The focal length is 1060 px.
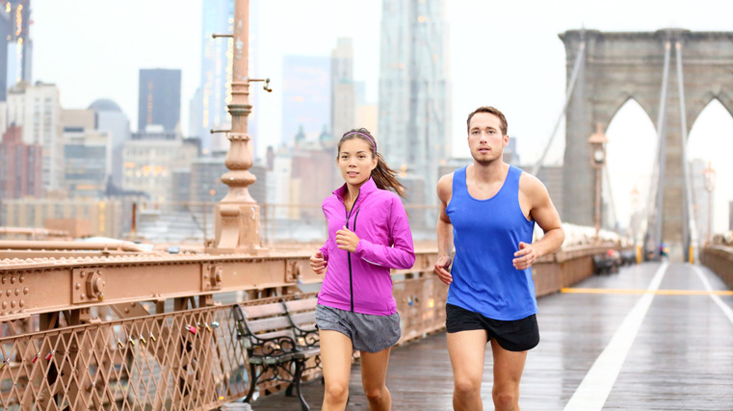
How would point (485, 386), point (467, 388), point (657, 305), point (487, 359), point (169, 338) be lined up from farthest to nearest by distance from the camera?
1. point (657, 305)
2. point (487, 359)
3. point (485, 386)
4. point (169, 338)
5. point (467, 388)

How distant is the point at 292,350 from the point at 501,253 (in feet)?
11.8

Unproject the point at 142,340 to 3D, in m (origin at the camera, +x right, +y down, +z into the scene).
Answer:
(-1.47, 0.89, 6.99)

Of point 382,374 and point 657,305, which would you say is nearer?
point 382,374

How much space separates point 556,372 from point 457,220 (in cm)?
590

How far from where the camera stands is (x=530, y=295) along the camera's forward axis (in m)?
5.42

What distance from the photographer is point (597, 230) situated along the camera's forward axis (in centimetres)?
4518

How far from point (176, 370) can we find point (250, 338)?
0.62 meters

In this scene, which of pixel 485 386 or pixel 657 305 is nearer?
pixel 485 386

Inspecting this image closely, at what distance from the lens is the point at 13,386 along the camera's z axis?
18.1 ft

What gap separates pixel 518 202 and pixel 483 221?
216 millimetres

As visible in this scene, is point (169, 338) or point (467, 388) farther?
point (169, 338)

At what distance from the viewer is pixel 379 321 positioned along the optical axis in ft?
18.2

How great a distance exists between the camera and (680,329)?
16042 mm

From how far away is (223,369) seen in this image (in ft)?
28.0

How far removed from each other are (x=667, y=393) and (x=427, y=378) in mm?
2267

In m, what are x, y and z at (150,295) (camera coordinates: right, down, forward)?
(-1.48, 0.61, 7.29)

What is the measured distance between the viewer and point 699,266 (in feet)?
208

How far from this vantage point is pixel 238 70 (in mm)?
10924

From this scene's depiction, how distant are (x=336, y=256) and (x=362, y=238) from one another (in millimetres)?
180

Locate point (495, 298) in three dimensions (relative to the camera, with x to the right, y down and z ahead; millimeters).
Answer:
(643, 466, 5304)

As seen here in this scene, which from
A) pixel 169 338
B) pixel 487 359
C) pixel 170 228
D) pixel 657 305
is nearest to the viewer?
pixel 169 338

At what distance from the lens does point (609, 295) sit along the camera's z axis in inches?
1036
